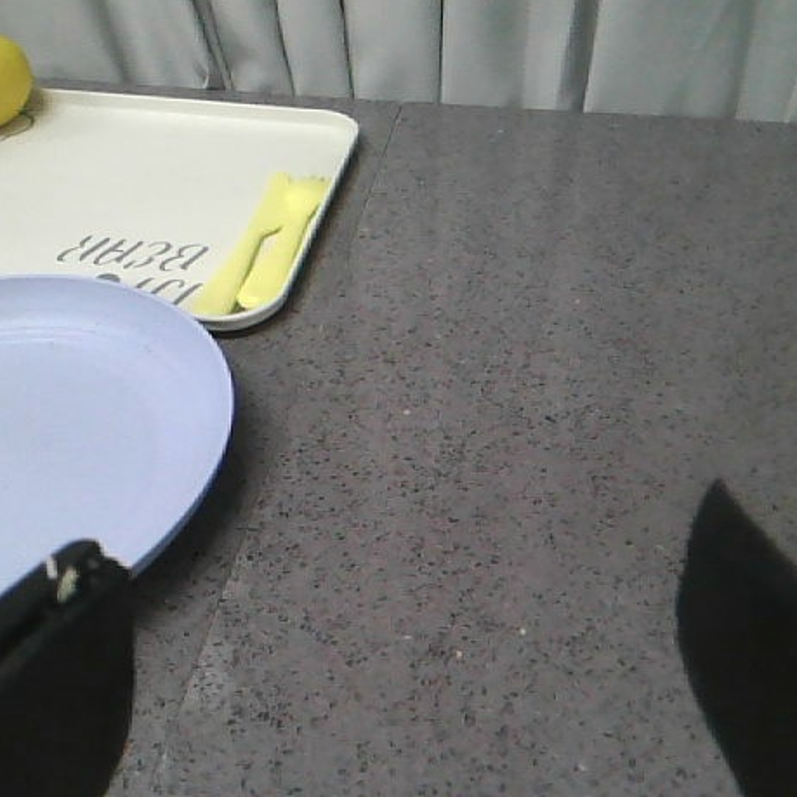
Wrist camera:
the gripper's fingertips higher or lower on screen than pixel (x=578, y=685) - Higher.
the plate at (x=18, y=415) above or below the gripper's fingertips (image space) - Above.
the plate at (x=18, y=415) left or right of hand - Left.
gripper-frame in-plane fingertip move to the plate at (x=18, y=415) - Left 0.175 m, down 0.094 m.
